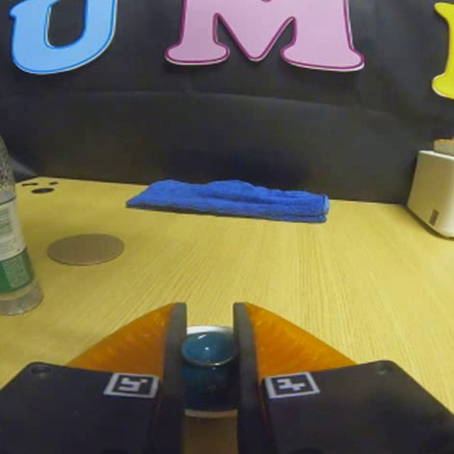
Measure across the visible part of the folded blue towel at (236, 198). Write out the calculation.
Real size ≈ 37.3 cm
Endpoints: (141, 191), (330, 206)
Apparent size = √((330 − 141)² + (206 − 191)²) = 190 px
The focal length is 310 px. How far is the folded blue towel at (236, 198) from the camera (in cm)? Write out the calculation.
Distance from the camera = focal length × real size / apparent size = 310 × 37.3 / 190 = 60.9 cm
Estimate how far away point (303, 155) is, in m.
0.605
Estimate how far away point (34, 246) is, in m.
0.387
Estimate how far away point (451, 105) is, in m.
0.469
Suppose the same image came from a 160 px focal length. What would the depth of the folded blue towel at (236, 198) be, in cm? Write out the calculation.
Distance from the camera = focal length × real size / apparent size = 160 × 37.3 / 190 = 31.4 cm
